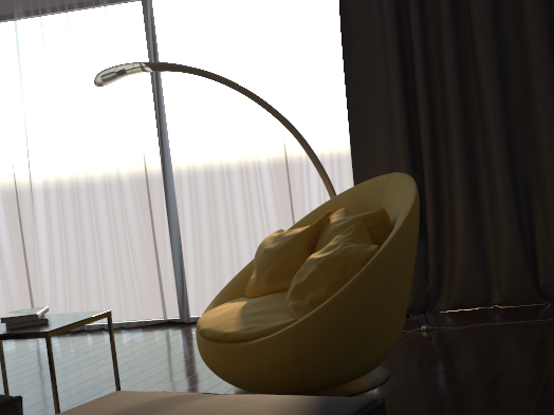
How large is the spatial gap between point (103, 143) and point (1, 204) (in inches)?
39.7

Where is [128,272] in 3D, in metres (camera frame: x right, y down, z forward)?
(-1.13, 0.50, 7.16)

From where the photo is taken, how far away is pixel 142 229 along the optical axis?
7110 mm

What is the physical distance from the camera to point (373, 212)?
4.50 metres

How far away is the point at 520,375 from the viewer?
430 cm

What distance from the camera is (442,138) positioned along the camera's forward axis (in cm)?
614

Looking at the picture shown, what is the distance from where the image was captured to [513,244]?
5.99 m

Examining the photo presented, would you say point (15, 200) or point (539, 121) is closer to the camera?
point (539, 121)

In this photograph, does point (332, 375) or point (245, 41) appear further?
point (245, 41)

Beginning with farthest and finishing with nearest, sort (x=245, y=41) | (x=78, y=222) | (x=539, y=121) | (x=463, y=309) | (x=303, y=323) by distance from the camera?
1. (x=78, y=222)
2. (x=245, y=41)
3. (x=463, y=309)
4. (x=539, y=121)
5. (x=303, y=323)

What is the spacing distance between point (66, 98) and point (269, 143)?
5.36 feet

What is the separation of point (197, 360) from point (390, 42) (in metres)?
2.38

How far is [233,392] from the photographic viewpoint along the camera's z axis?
4681mm

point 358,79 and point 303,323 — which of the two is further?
point 358,79

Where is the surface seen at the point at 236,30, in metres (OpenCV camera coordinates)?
(-0.29, -1.29, 6.80)

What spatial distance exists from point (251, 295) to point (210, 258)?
6.74ft

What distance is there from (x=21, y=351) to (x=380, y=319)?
11.6ft

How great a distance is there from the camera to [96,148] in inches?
282

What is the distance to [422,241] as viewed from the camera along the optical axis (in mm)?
6259

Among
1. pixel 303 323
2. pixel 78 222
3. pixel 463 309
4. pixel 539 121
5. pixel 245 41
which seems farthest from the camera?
pixel 78 222

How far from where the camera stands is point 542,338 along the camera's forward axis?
5050mm

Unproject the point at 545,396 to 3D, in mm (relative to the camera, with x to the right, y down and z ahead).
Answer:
(1142, 808, 3897)

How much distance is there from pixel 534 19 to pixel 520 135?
753 mm
